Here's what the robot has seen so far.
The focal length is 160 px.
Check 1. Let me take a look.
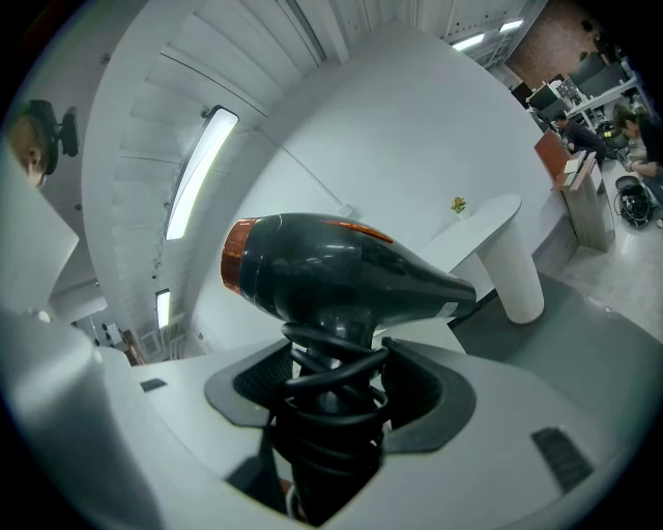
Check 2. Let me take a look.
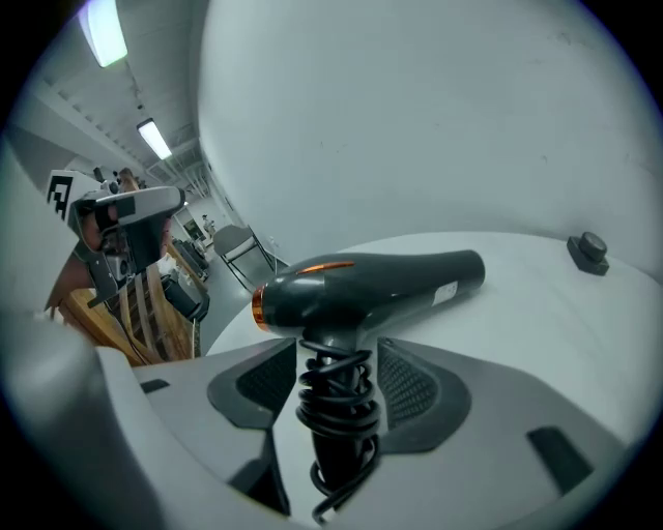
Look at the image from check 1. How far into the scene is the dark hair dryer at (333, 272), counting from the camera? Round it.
9 centimeters
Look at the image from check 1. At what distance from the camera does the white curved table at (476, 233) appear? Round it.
54 centimeters
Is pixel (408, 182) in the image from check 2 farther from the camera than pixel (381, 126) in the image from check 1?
no
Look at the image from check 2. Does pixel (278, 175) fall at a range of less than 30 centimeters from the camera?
no
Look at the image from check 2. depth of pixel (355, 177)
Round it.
37 centimeters
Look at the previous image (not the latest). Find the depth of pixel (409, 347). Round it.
8 centimeters
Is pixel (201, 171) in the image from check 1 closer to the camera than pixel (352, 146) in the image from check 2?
no
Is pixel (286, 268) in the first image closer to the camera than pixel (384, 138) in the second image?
yes
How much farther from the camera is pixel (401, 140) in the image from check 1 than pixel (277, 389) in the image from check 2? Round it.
77 centimeters
